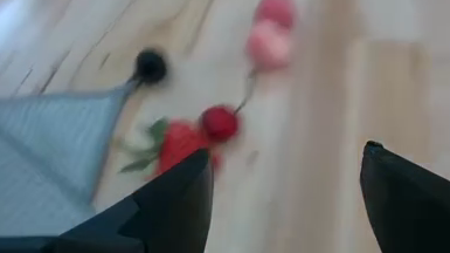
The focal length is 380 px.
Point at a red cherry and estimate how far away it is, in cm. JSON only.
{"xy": [220, 123], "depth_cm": 21.4}
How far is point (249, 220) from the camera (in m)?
0.19
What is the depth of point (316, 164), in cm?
20.7
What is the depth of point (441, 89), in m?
0.23
